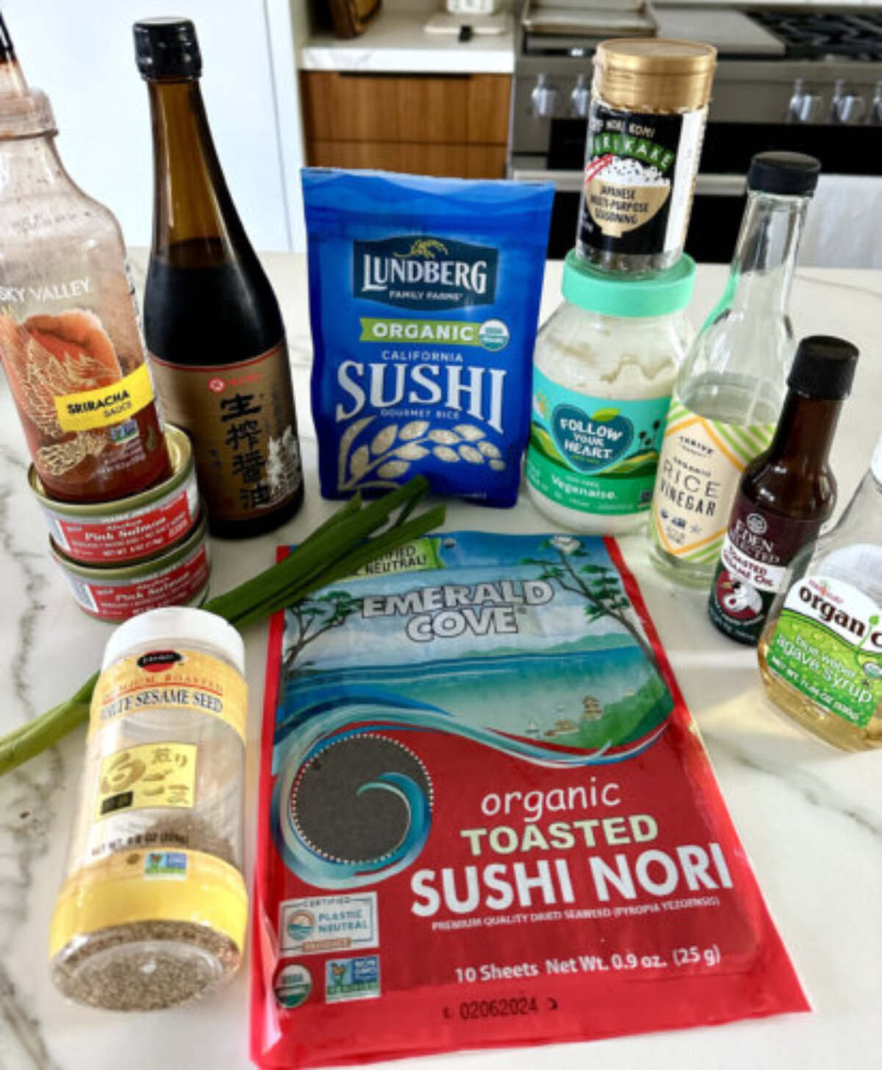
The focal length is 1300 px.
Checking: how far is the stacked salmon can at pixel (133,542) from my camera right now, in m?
It's roughly 0.691 metres from the lens.
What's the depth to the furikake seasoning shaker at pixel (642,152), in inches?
The camera is 26.3 inches from the furikake seasoning shaker at pixel (642,152).
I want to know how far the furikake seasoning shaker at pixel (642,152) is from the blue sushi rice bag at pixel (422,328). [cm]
Just about 16.8 centimetres.
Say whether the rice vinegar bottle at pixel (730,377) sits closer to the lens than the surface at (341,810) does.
Nope
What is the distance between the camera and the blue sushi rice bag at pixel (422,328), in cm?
About 76.5 centimetres.
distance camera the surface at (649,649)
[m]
Close to 0.718 metres.
